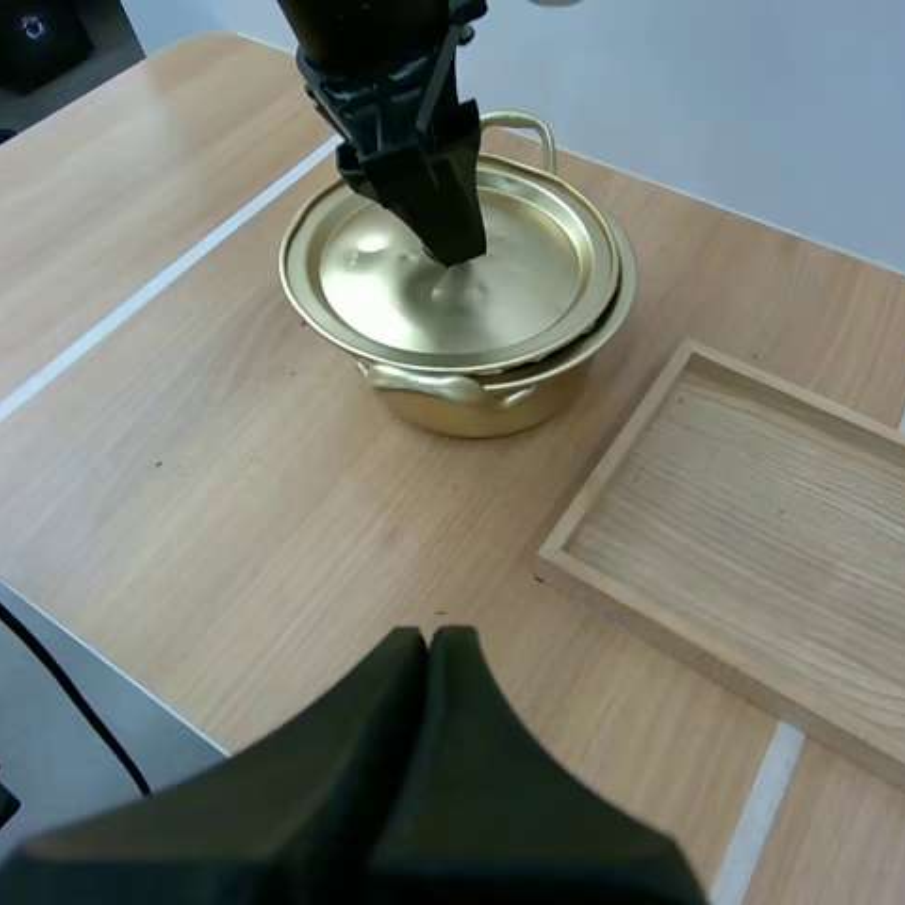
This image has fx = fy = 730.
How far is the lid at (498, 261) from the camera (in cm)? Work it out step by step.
Real size ~ 16.6 cm
Edge pixels: (292, 301), (611, 240)
Size in the image = sqrt((611 - 292)**2 + (301 - 240)**2) = 325 px
Distance from the camera = focal length * real size / size in the image = 730 * 16.6 / 325 = 37.3 cm
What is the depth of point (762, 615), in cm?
33.5
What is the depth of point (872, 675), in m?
0.319
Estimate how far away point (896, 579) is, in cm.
34.4
